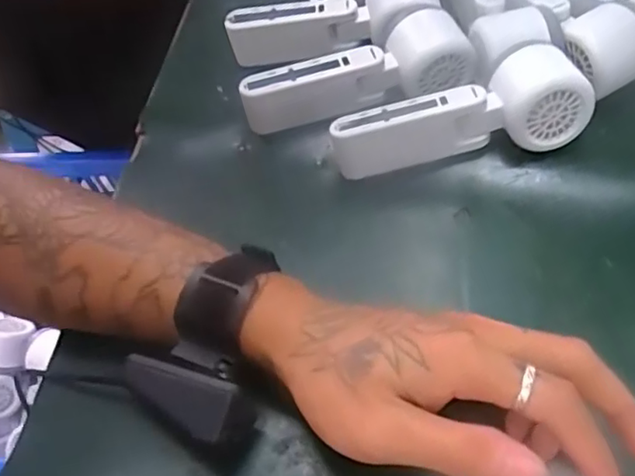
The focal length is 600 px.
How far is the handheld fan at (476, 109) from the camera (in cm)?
40.3
